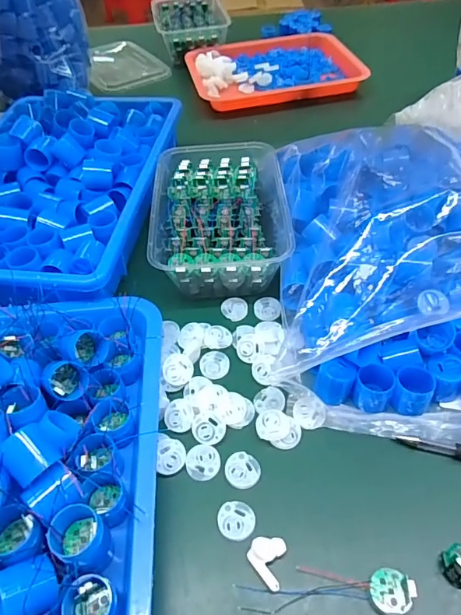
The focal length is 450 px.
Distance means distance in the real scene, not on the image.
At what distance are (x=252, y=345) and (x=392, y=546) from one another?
0.609 ft

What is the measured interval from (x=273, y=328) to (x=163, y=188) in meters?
0.21

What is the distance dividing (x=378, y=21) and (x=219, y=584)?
162.4 cm

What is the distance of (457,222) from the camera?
0.48m

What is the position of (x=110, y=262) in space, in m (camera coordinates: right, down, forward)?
(-0.113, -0.042, 0.425)

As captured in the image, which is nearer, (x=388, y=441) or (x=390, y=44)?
(x=388, y=441)

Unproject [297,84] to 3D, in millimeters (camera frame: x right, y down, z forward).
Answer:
(112, -370, 752)

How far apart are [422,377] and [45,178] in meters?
0.46

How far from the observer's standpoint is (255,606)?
286 mm

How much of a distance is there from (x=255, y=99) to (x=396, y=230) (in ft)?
1.42

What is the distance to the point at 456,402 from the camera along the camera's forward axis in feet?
1.20

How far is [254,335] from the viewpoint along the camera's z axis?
0.41m

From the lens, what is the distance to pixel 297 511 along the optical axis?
323mm

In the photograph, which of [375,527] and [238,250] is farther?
[238,250]

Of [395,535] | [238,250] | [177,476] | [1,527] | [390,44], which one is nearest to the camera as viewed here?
[1,527]

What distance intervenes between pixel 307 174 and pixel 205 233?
0.418ft

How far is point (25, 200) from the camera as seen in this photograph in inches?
19.91

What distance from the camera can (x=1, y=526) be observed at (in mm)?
281

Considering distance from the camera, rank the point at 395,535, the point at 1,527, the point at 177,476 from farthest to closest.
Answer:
the point at 177,476, the point at 395,535, the point at 1,527

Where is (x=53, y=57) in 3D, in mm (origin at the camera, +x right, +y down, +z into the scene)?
(-268, -378, 685)

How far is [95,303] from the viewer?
16.26 inches

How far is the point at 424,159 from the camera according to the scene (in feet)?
1.65

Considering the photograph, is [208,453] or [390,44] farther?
[390,44]
